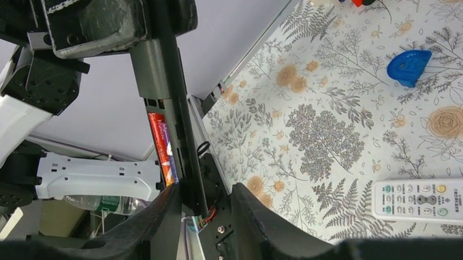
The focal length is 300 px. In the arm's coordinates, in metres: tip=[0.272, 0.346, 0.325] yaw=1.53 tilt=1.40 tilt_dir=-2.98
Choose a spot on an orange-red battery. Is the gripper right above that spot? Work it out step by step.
Orange-red battery: pixel (160, 142)
Where the gripper would land: (206, 187)
Offset right in the image ≈ -0.004 m
Offset up in the image ≈ 0.019 m
Image right, in the arm's axes = (cos(yaw), sin(yaw)) = (cos(1.53), sin(1.53)) = (0.041, 0.999)
Image up, in the arm's axes = (-sin(yaw), cos(yaw)) = (-0.999, 0.041)
Move = offset right * image right + offset up * image up = -0.004 * (0.041, 0.999) + 0.019 * (-0.999, 0.041) = (-0.019, -0.003) m
Goal = tip + move = (0.272, 0.346) + (-0.019, -0.003) = (0.253, 0.343) m
Distance to move = sqrt((-0.019)^2 + (-0.003)^2) = 0.019 m
Lined up (within 0.02 m)? 0.019 < 0.02, so yes
